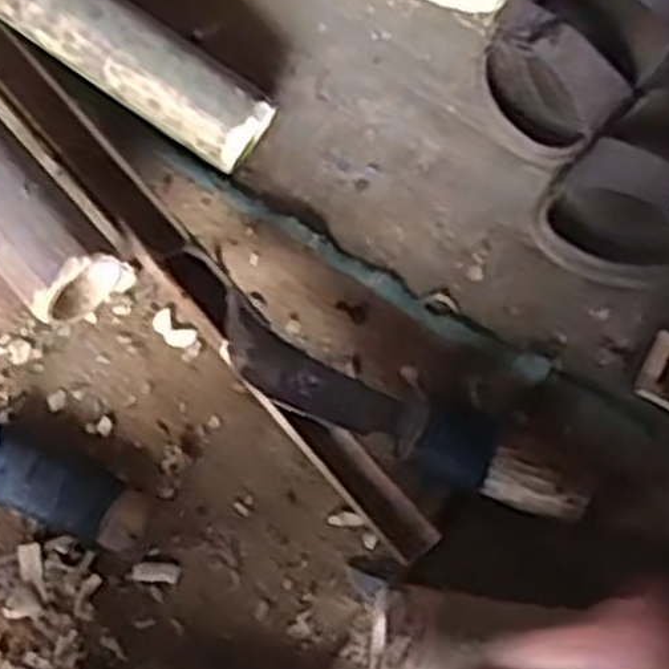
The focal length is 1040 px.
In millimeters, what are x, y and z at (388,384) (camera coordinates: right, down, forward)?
(33, 32, 688)

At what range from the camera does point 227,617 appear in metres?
0.621

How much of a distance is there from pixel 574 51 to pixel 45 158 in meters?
0.366

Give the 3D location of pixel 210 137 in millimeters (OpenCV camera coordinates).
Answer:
(-85, -134, 697)

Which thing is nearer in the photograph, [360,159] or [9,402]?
[9,402]

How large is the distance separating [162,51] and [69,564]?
1.120 ft

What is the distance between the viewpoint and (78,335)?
0.691 m

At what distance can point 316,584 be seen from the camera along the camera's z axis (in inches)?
24.93

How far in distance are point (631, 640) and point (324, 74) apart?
506mm

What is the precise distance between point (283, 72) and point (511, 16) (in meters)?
0.167

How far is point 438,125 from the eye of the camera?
0.773 m

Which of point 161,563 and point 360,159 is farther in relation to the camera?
point 360,159

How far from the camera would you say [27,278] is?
593 millimetres

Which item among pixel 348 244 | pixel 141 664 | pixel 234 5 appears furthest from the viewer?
pixel 234 5

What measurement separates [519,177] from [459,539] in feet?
0.867

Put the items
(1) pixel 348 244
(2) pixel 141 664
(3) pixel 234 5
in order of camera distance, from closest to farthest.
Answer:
1. (2) pixel 141 664
2. (1) pixel 348 244
3. (3) pixel 234 5

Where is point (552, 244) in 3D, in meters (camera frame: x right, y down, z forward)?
(0.138, -0.059, 0.697)

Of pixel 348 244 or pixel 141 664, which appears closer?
pixel 141 664

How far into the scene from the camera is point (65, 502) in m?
0.620

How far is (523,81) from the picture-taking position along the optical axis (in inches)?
30.02

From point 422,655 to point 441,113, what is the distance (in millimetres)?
394

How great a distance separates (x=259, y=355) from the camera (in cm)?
61.7

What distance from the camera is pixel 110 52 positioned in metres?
0.685
